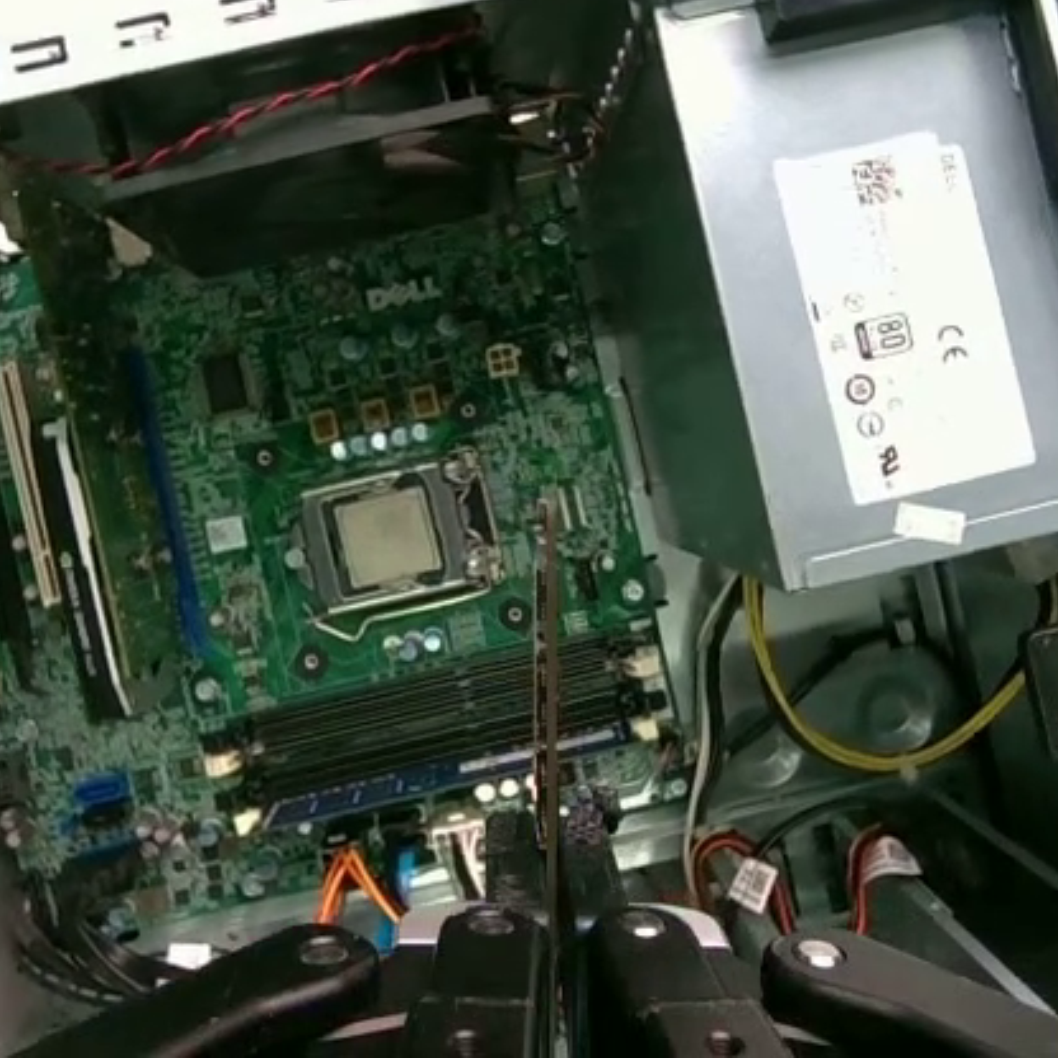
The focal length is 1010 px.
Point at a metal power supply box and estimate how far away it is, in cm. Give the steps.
Pixel: (838, 268)
Edges: (792, 48), (907, 565)
Apparent size = sqrt((907 - 792)**2 + (565 - 48)**2) = 530 px
Physical size ~ 11.8 cm
Depth = focal length * physical size / apparent size = 1010 * 11.8 / 530 = 22.5 cm
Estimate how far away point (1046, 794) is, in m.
0.315
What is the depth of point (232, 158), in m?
0.219
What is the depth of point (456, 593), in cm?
35.9
